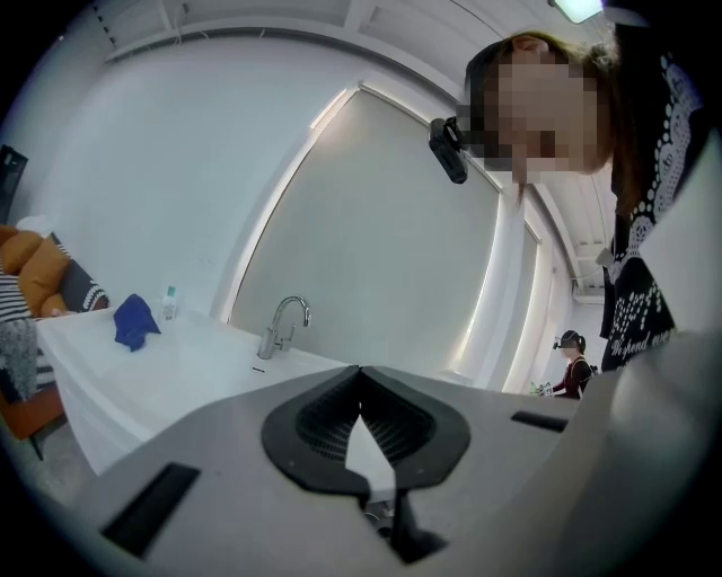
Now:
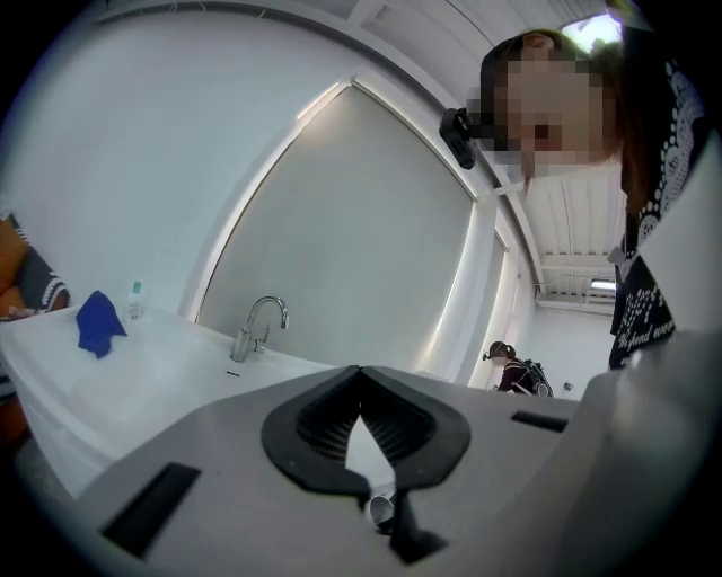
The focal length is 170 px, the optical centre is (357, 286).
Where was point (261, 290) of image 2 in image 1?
[286, 291]
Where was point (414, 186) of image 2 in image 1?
[435, 181]
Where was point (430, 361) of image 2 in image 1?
[462, 360]
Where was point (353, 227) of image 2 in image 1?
[375, 227]
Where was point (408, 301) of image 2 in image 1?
[436, 300]
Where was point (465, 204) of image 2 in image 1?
[490, 196]
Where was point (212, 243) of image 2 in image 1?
[241, 250]
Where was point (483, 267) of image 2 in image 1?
[515, 261]
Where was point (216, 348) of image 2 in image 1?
[243, 346]
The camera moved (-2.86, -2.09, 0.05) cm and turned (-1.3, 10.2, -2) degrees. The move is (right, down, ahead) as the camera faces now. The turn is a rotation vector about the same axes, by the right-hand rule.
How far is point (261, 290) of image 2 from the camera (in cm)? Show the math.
Match in image 1: (286, 291)
Lens distortion: too large to triangulate
Estimated depth ≈ 70.7 cm
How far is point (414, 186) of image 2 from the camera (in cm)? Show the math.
Match in image 1: (435, 181)
Lens distortion: too large to triangulate
Estimated depth ≈ 107.7 cm
